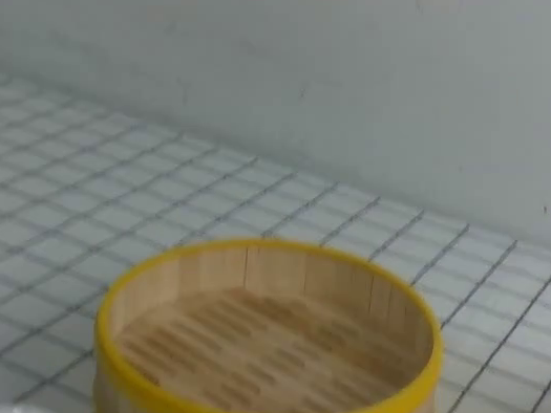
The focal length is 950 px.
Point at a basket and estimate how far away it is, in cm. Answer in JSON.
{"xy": [272, 343], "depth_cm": 66.6}
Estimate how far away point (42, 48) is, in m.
1.125
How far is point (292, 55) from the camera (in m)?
0.947
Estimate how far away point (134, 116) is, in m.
1.103
